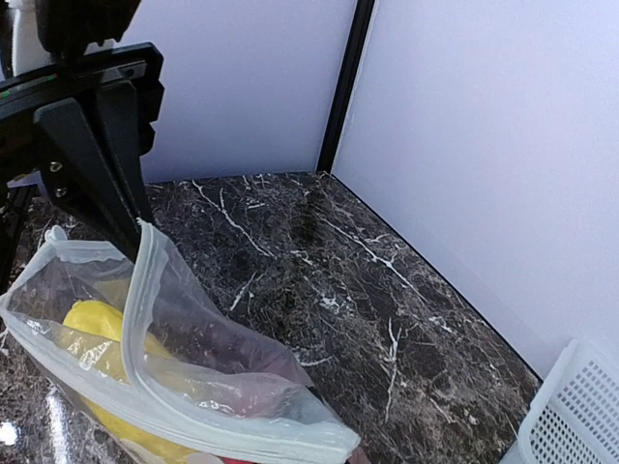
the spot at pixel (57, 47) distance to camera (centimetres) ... 8.7
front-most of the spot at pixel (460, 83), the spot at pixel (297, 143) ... spot at pixel (460, 83)
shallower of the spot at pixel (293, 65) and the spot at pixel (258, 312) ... spot at pixel (258, 312)
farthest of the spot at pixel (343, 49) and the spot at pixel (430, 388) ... spot at pixel (343, 49)
